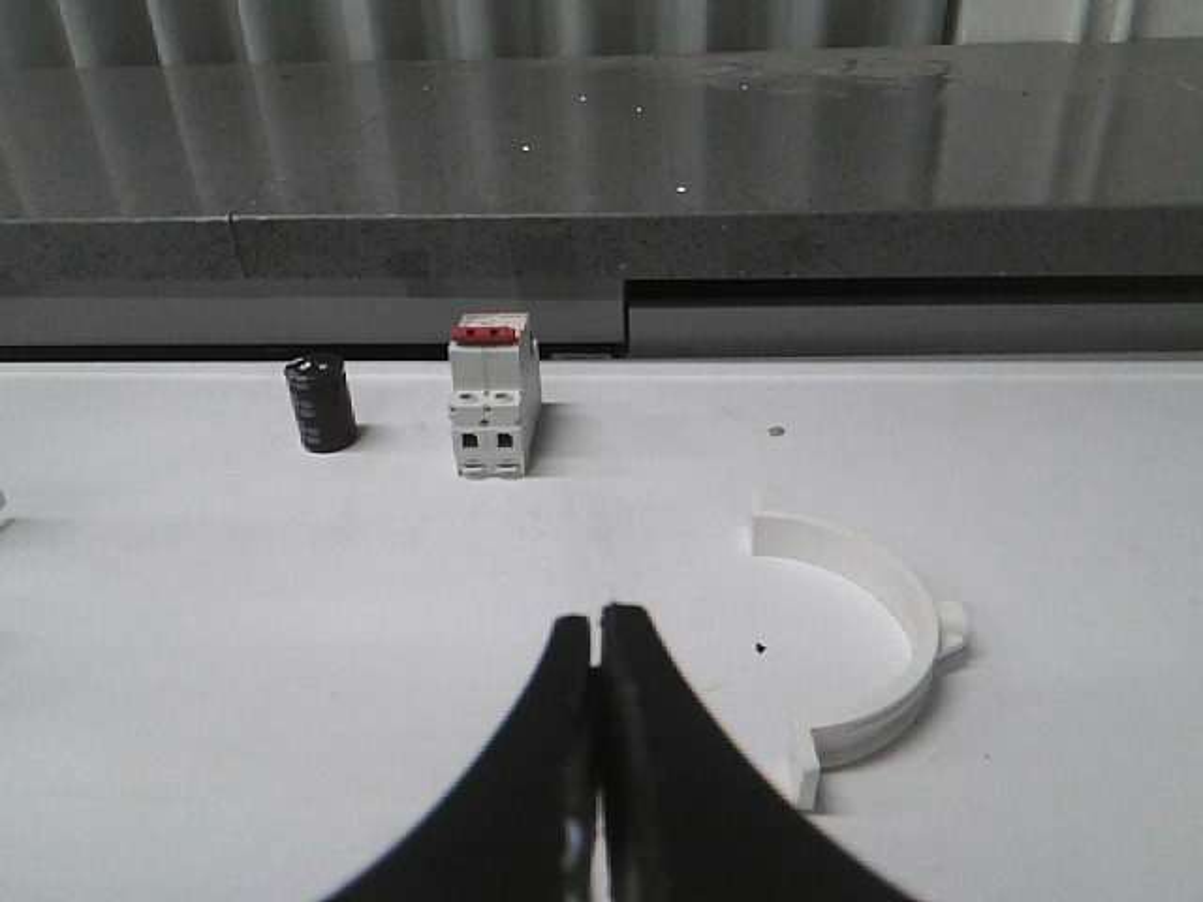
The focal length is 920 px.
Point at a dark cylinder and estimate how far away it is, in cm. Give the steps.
Position in the image: (314, 376)
Edges: (311, 356), (330, 452)
Span in the image = sqrt((330 - 311)**2 + (452 - 356)**2) = 98 px
Physical span ~ 5.2 cm
Distance from the camera = focal length * physical span / span in the image = 920 * 5.2 / 98 = 48.8 cm
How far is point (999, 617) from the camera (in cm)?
36.8
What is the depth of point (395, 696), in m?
0.344
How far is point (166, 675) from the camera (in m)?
0.359
